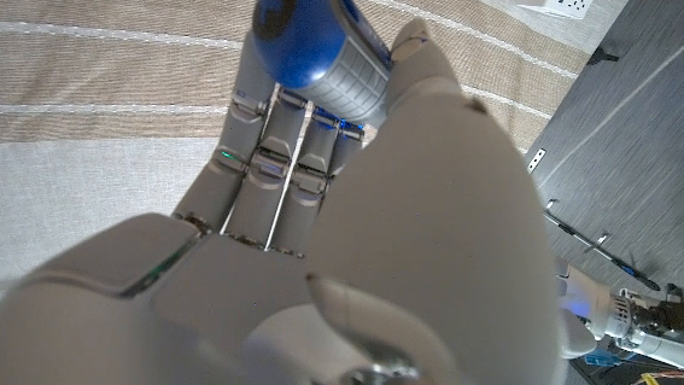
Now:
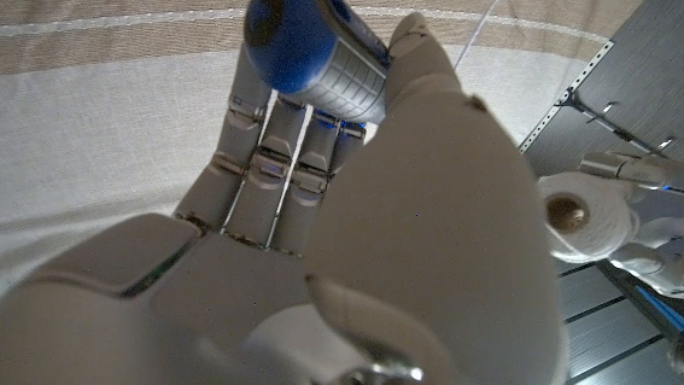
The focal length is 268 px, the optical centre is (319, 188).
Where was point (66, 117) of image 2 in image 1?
[34, 184]
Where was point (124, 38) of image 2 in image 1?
[108, 121]
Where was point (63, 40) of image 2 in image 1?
[50, 119]
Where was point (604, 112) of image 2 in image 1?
[548, 208]
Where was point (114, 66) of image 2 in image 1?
[92, 143]
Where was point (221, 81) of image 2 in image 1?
[192, 162]
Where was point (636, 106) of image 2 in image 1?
[572, 205]
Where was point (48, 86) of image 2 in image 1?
[24, 155]
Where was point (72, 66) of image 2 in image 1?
[53, 141]
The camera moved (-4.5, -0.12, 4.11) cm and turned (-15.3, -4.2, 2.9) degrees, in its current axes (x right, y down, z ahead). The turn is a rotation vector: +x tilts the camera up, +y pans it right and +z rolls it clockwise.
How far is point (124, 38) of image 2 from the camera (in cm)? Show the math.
In image 1: (108, 121)
Lens distortion: small, but non-square pixels can throw off triangulation
Depth by eye ≈ 41.3 cm
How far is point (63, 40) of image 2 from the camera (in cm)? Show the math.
In image 1: (50, 119)
Lens distortion: small, but non-square pixels can throw off triangulation
Depth by eye ≈ 39.3 cm
